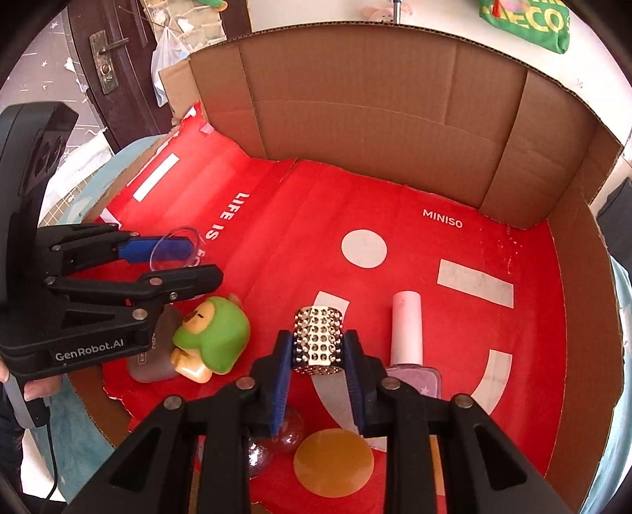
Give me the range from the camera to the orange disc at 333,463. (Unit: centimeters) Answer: Approximately 8.2cm.
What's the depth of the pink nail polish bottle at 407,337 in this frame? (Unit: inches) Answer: Roughly 4.5in from the viewpoint.
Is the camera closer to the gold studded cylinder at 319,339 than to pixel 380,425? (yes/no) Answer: no
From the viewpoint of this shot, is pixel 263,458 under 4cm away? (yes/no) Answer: no
